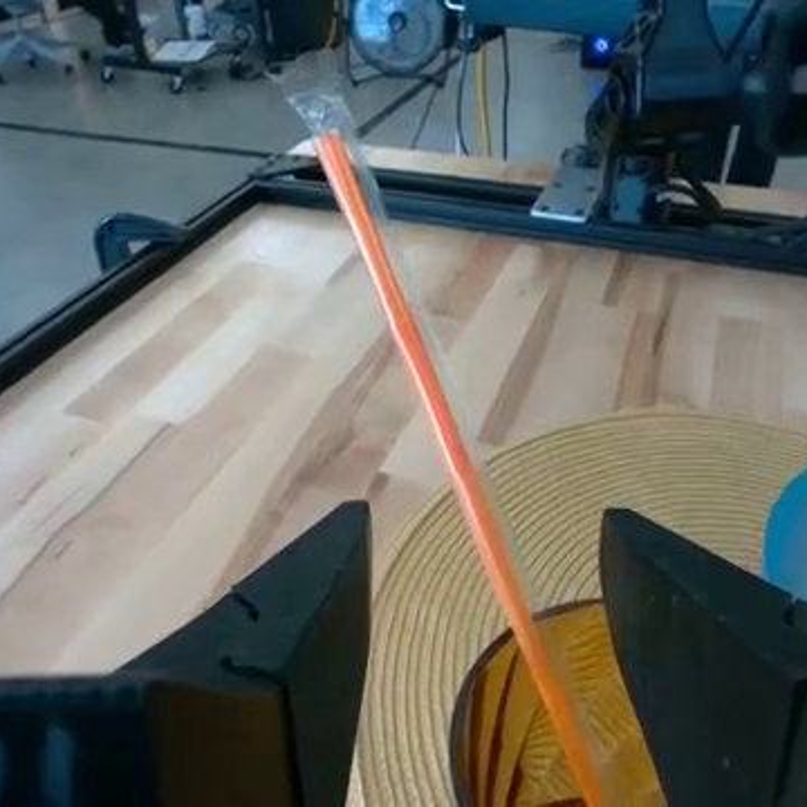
- Should the TCP slide left or right to align with the orange straw located at column 335, row 158?
A: right
B: left
- B
- What forward distance along the tool axis separates the fingertips from the orange straw located at column 335, row 158?
A: 0.080 m
B: 0.118 m
- B
- quick one: wrist camera frame, up or down for the fingers to point at the orange straw located at column 335, row 158
A: up
B: down
- A
